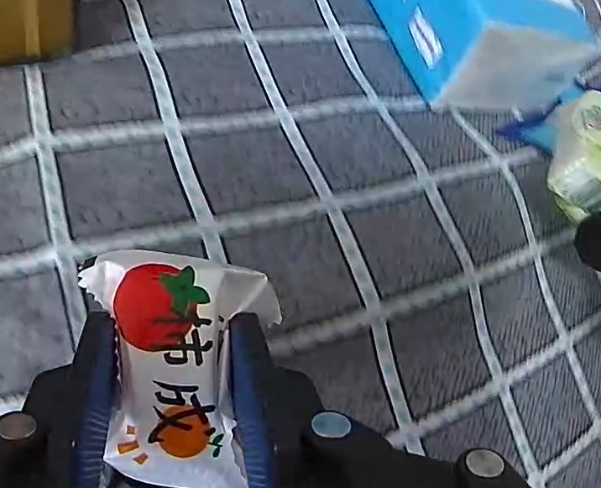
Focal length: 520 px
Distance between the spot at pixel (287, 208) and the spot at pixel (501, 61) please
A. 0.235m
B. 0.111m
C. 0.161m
B

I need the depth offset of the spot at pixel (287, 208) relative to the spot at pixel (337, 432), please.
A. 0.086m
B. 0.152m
A

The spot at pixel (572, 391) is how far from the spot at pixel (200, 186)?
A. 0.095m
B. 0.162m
B

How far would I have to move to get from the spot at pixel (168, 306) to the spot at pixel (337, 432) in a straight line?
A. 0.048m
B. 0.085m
A

